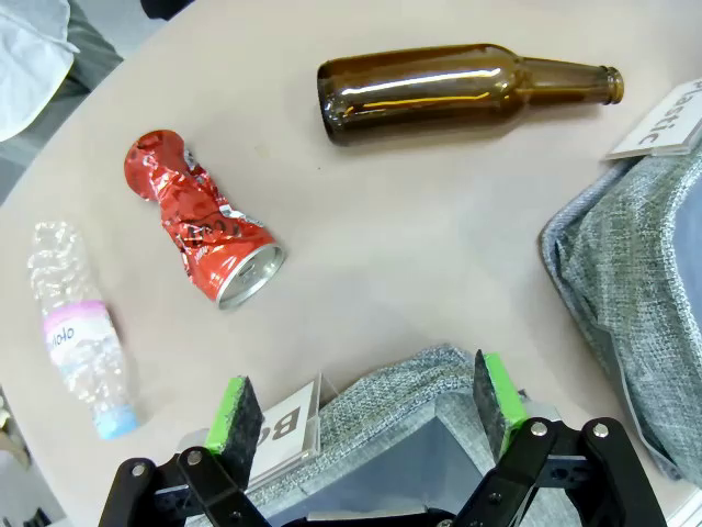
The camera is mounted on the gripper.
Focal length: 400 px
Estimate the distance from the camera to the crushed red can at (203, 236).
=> Relative to the camera, the crushed red can at (203, 236) sits at a depth of 21.4 cm.
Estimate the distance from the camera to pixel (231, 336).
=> Relative to the camera, pixel (231, 336) sits at a depth of 25.4 cm.
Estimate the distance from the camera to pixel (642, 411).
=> Relative to the camera, pixel (642, 411) sits at a depth of 16.7 cm.
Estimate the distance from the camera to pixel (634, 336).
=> Relative to the camera, pixel (634, 336) sits at a depth of 14.8 cm.
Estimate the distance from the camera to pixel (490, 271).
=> Relative to the camera, pixel (490, 271) sits at a depth of 23.5 cm.
